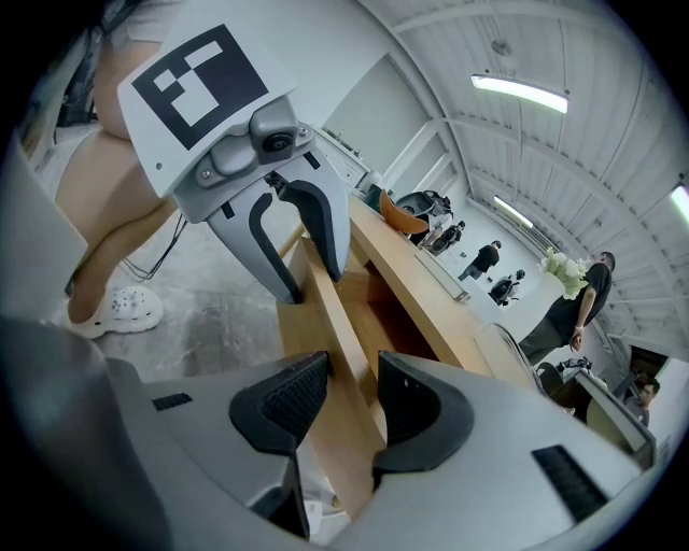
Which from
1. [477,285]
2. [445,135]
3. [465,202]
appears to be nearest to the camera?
[477,285]

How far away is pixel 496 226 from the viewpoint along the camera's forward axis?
3649 millimetres

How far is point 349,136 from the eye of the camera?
2.114m

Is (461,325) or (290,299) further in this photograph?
(461,325)

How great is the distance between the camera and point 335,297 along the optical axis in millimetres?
130

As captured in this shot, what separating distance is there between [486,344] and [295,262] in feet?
0.851

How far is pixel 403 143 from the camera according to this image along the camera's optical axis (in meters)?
2.540

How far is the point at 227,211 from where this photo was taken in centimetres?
8.7

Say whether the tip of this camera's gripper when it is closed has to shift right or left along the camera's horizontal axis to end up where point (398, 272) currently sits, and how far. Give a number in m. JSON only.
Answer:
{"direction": "right", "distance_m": 0.063}

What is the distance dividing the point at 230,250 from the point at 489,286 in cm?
524.8

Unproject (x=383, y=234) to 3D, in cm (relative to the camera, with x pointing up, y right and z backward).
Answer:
(8.9, 6.9, -35.4)

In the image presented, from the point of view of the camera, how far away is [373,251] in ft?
0.697

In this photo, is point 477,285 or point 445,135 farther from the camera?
point 445,135

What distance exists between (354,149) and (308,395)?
10.218ft

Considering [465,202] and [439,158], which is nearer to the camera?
[439,158]

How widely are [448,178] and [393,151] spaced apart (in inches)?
78.70

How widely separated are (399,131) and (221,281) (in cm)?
345.9

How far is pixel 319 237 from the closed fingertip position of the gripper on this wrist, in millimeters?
93

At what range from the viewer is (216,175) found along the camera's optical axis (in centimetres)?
7.0

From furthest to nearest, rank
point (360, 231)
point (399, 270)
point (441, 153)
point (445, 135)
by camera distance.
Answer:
point (441, 153) > point (445, 135) > point (360, 231) > point (399, 270)

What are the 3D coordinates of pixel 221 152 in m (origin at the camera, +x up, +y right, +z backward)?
(0.069, -0.074, -0.064)

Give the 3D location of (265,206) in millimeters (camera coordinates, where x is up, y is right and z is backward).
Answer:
(48, -61, -101)

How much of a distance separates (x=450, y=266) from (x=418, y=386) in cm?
526.1

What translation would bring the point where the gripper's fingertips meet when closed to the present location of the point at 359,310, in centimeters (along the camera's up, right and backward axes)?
(-0.6, 1.7, -15.0)

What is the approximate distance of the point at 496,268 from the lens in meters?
3.594

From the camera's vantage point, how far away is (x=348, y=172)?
200.4cm

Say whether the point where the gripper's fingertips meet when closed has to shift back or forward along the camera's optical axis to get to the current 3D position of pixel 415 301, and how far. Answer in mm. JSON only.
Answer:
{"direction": "forward", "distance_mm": 51}
